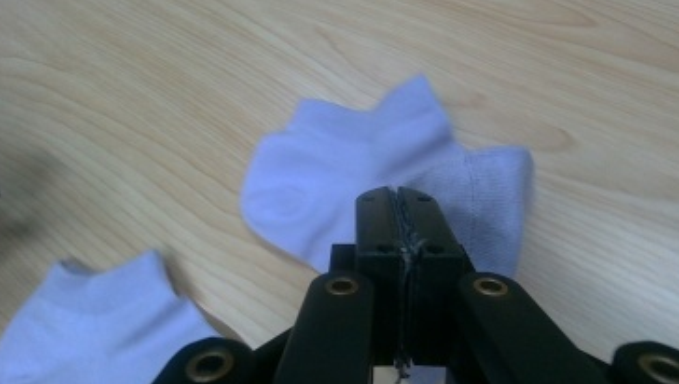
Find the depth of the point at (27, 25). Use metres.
0.276

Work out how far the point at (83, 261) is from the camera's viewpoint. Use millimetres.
197

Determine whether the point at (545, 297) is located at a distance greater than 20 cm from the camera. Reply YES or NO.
NO

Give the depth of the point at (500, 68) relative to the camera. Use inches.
7.5

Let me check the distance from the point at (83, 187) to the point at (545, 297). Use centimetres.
22.6

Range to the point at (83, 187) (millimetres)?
214

